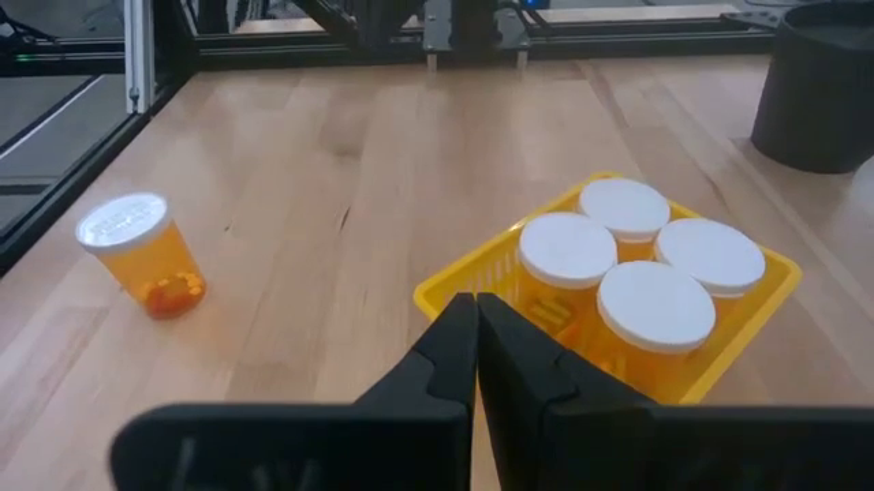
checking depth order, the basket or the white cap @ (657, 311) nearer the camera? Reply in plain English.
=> For the basket versus the white cap @ (657, 311), closer to the camera is the white cap.
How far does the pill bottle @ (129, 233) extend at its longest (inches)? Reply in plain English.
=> The maximum extent of the pill bottle @ (129, 233) is roughly 3.0 inches.
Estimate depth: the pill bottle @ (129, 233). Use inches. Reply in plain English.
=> The camera is separated from the pill bottle @ (129, 233) by 9.2 inches.
